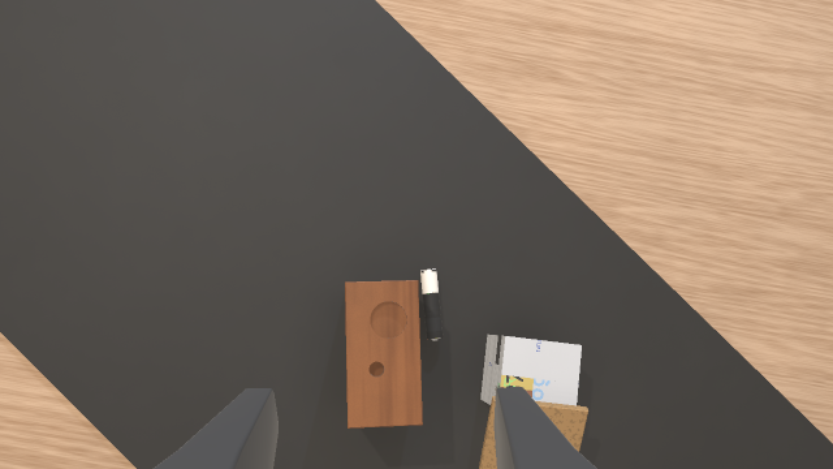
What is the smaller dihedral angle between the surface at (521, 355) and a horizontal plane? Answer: 0 deg
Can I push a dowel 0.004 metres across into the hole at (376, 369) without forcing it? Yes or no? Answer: yes
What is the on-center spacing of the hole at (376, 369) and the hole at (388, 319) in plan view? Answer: 0.027 metres
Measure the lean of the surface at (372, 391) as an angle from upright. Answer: 90 deg
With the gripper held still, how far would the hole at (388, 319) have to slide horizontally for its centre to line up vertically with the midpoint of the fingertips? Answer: 0.024 metres
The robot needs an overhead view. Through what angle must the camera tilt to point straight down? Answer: 9 deg
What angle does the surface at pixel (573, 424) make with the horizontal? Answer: 22 deg
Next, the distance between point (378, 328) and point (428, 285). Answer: 0.073 metres
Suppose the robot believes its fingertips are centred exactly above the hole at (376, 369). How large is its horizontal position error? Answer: 0.008 metres
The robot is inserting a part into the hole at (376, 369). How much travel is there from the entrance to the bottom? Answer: 0.008 metres
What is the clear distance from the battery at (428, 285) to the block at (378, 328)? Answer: 0.008 metres
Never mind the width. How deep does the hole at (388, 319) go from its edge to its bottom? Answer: 0.004 metres
